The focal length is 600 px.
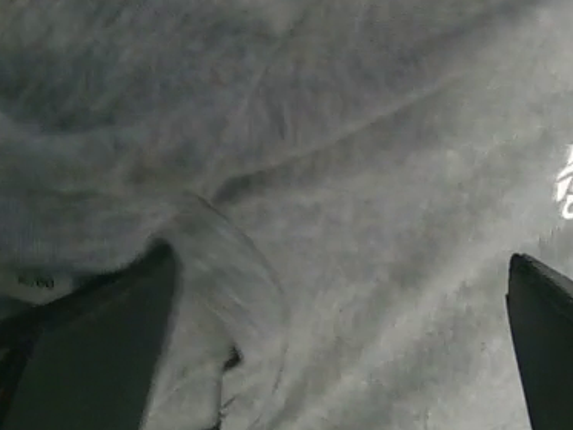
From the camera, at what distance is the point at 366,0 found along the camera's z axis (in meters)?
0.139

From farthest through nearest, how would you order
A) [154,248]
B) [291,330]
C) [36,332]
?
[291,330], [154,248], [36,332]

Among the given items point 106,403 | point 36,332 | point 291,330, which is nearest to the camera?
point 36,332

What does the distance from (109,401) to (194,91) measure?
6.5 centimetres

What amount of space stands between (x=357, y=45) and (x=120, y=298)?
8.0 centimetres

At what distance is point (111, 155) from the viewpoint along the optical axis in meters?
0.132

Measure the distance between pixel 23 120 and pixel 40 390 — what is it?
0.180ft

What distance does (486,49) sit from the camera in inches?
6.48

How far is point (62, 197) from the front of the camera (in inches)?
5.16

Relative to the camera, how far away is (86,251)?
136mm

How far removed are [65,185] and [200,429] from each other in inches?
3.67

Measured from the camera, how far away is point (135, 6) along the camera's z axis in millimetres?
119

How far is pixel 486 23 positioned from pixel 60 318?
128 millimetres

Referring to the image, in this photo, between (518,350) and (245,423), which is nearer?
(518,350)

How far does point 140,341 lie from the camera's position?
5.27 inches

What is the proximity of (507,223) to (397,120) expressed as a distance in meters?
0.079

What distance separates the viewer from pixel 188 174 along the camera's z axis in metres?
0.143

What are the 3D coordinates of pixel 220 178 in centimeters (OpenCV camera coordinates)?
(-1.6, -0.9, 14.9)

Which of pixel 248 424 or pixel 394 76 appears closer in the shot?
pixel 394 76

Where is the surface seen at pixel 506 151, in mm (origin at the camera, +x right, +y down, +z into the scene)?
(74, -22, 196)

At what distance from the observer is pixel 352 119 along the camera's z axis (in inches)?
6.23

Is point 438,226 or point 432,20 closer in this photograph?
point 432,20

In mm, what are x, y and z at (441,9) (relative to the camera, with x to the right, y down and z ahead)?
(40, -53, 150)
